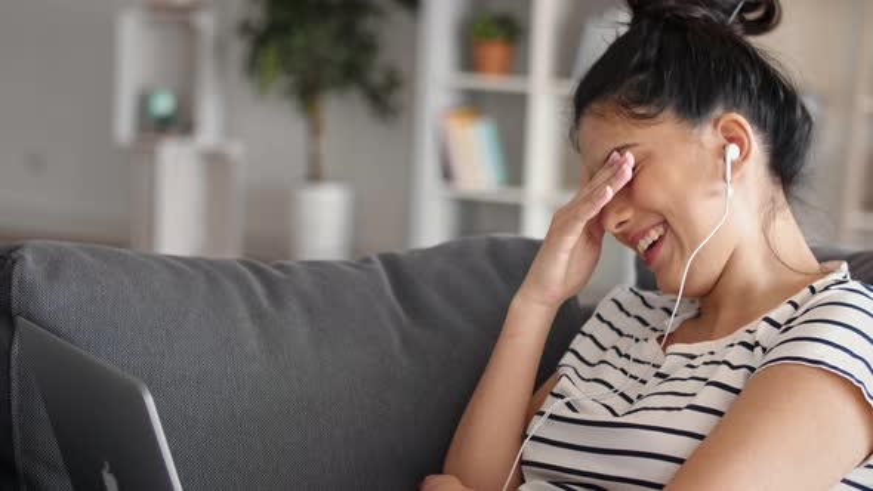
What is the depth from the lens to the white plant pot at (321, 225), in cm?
496.5
